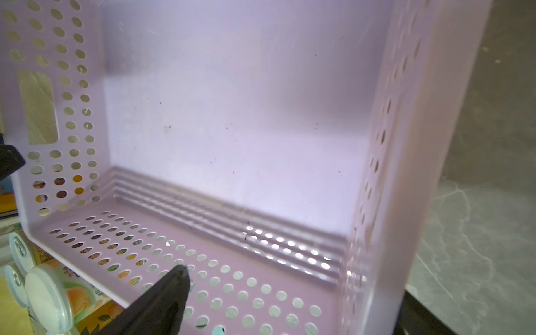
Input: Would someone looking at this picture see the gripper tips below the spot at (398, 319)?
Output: no
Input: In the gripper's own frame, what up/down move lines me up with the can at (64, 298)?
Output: down 0.117 m
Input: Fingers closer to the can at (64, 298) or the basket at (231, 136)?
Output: the basket
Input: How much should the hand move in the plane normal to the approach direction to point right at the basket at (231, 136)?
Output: left 0.041 m, then up 0.032 m
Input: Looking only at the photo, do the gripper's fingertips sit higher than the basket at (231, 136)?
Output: no
